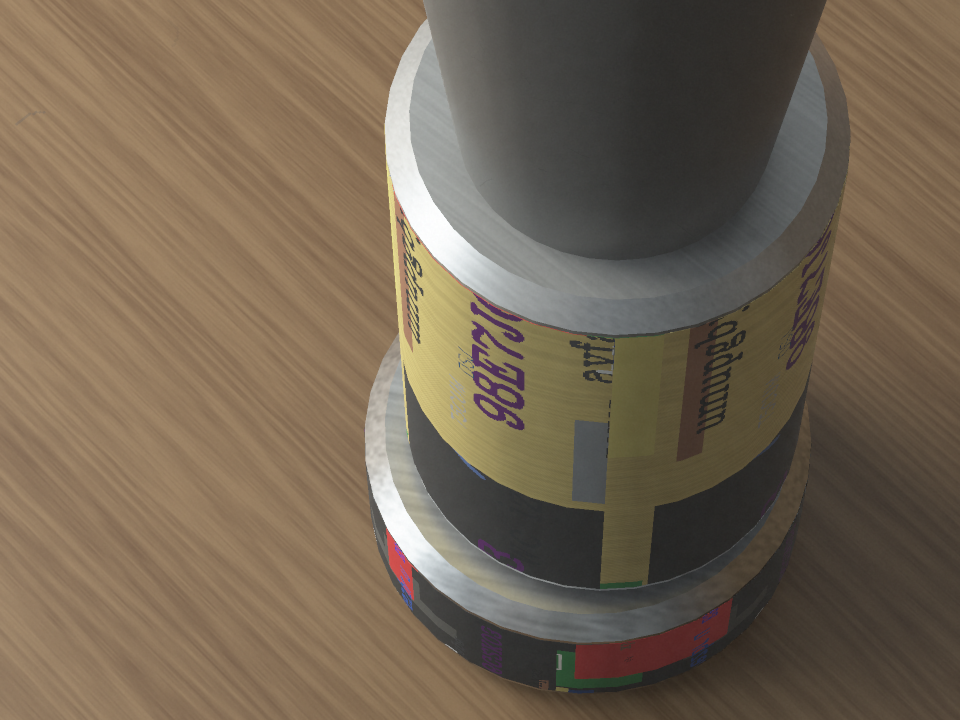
Input: Where along the depth axis is the point at 839,156, counting from the camera, in millimetres? Roughly is fine.
Output: 488 mm
Input: The can at 607,359 and the point at 315,330: which is further from the camera?
Output: The point at 315,330
Input: What's the range from the camera to the point at 756,330, in millimetres? Roughly is fine.
Output: 490 mm
Input: For the log: distance between the can at 607,359 and the point at 315,330, in millimetres? Roughly is fine.
Output: 162 mm
Input: How distant is the point at 454,421 from the point at 756,330, in millimetres? Roughly is fine.
Output: 64 mm
